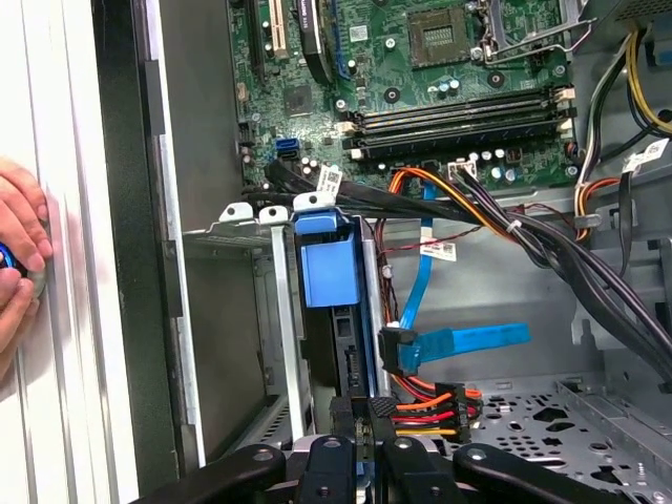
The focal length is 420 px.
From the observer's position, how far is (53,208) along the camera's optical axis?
36.9 centimetres

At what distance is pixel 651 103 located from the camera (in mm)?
293

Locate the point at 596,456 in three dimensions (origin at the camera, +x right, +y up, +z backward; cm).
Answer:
(13.2, -10.0, -20.6)

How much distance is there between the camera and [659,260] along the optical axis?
275mm

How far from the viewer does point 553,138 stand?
11.55 inches

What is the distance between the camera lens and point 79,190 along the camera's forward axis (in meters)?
0.366

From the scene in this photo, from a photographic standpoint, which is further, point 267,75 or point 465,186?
point 267,75

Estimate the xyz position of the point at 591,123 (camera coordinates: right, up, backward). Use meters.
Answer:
(0.180, 0.093, -0.287)

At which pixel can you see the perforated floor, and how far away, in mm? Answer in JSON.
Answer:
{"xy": [546, 421], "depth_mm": 253}

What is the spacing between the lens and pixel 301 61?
315 millimetres

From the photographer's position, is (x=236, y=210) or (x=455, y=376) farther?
(x=455, y=376)

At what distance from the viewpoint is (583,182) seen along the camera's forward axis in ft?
0.917

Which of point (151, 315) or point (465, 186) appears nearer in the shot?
point (151, 315)

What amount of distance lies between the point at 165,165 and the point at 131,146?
0.014 m

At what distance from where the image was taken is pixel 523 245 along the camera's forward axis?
0.242m

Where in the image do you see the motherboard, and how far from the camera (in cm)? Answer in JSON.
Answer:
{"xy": [420, 85], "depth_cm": 30.6}

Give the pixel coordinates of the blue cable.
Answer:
(462, 340)

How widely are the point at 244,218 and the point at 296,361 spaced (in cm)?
6.5

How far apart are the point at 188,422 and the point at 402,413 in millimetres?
88

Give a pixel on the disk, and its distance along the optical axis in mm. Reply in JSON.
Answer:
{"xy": [331, 264], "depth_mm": 173}

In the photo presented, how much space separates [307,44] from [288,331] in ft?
0.576
